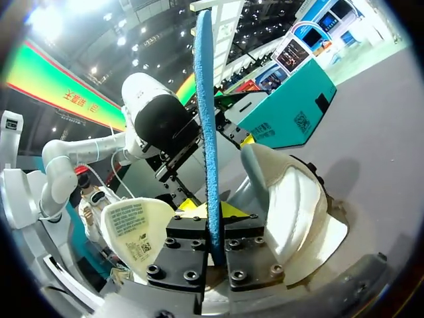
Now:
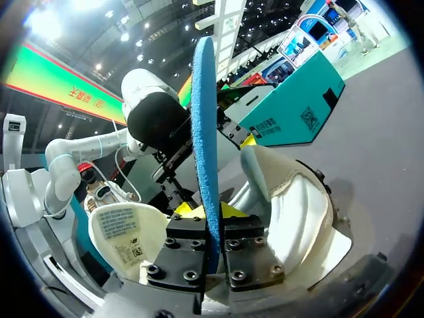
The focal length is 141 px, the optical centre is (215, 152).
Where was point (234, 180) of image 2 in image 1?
[230, 183]
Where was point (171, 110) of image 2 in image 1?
[175, 112]
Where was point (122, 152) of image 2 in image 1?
[118, 156]
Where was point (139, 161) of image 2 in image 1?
[133, 166]
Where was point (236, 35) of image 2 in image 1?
[231, 42]
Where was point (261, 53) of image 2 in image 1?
[255, 60]
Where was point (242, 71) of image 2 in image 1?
[236, 78]
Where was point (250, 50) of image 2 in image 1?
[244, 57]
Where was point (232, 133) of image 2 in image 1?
[233, 134]
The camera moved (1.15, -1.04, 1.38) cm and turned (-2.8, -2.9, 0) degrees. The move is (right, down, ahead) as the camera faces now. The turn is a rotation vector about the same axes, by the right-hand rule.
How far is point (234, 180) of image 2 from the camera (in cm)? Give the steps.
Match in image 1: (230, 183)
Lens distortion: small
Without the rotation = (230, 183) rotated by (2.8, 2.9, 0) degrees = (237, 176)
Shift in y = 176 − 180 = -4 px, too small to triangulate
Depth ≈ 49.4 cm
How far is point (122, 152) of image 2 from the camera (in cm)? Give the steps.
Match in image 1: (118, 156)
Lens distortion: too large to triangulate
Depth ≈ 57.7 cm
